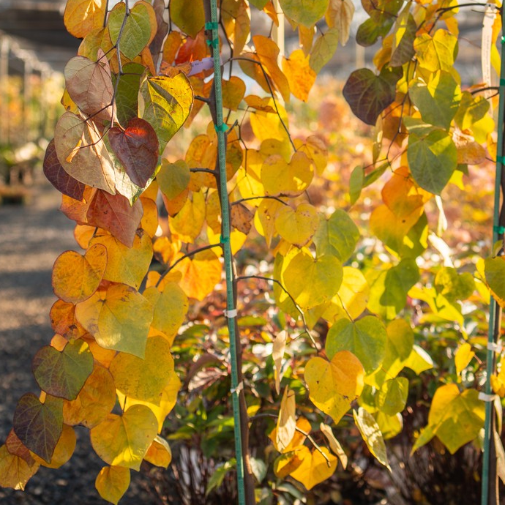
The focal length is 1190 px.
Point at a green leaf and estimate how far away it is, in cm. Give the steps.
Pixel: (166, 105)
Endpoints: (162, 151), (168, 75)
Apparent span = √((168 - 162)² + (151 - 75)²) = 76 px
Actual span ≈ 8.8 cm
Depth = focal length × actual span / apparent span = 1190 × 8.8 / 76 = 137.8 cm
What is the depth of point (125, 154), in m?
1.352
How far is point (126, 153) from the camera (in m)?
1.353
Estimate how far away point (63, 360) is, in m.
1.431
